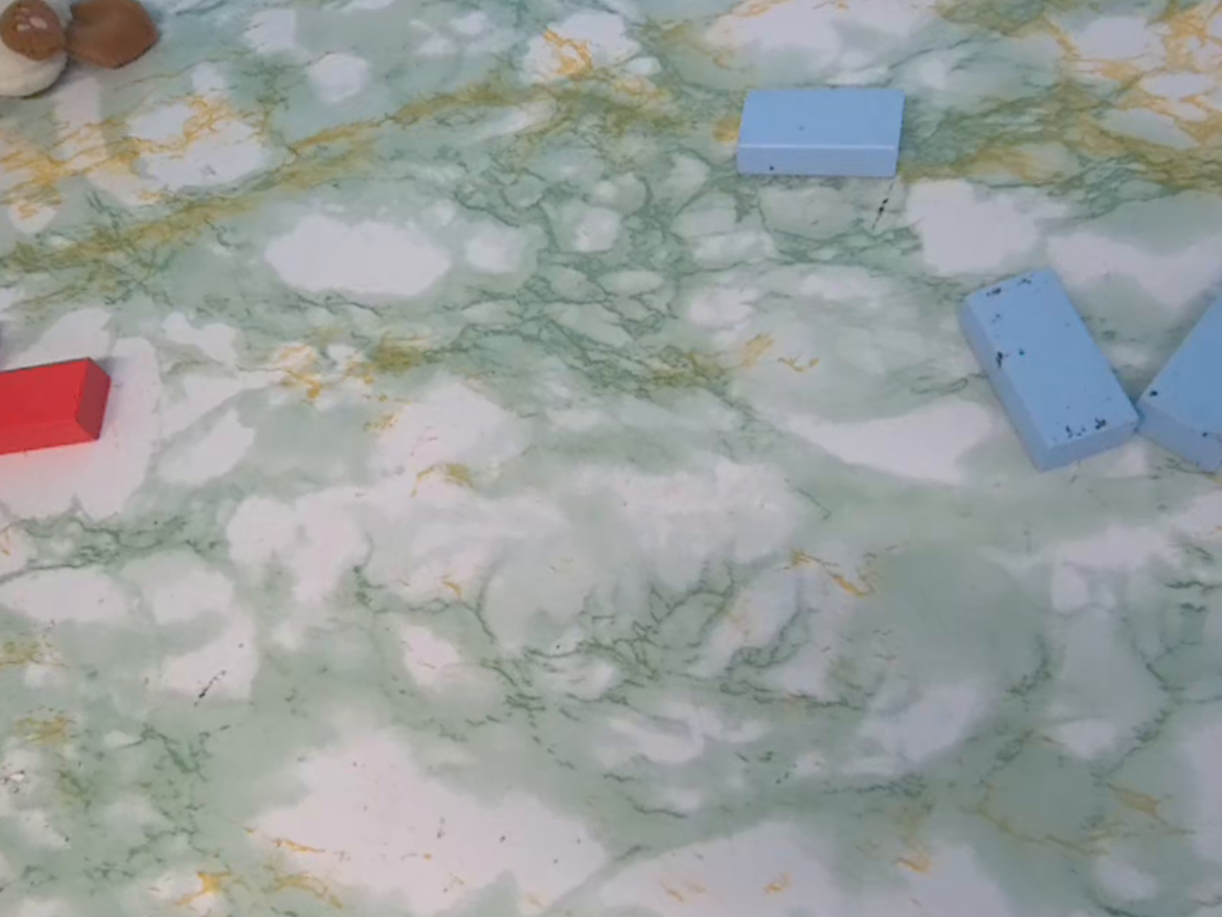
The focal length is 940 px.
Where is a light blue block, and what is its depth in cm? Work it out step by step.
Pixel: (1052, 373)
Endpoints: (1002, 282), (1093, 454)
Apparent size = sqrt((1093 - 1002)**2 + (454 - 282)**2) = 195 px
Physical size ~ 6.3 cm
Distance = focal length * physical size / apparent size = 940 * 6.3 / 195 = 30.4 cm
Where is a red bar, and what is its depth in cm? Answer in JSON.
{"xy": [28, 409], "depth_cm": 37.8}
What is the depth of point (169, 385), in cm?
38.5
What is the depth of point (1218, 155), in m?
0.34
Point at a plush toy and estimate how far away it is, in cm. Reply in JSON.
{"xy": [19, 33], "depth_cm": 44.9}
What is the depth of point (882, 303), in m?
0.34
